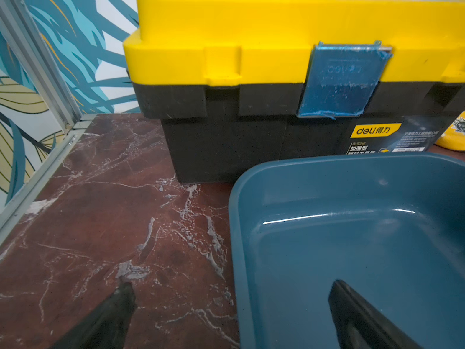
How far ahead along the tool axis is the dark teal tray near [400, 224] from the TCP, in centimetres? A rough figure will do.
Answer: 11
From the wrist camera, does the dark teal tray near [400, 224] show up left or right of the gripper?
Answer: right
